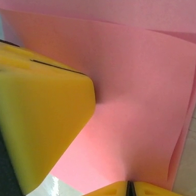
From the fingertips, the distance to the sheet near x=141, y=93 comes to 47 mm.
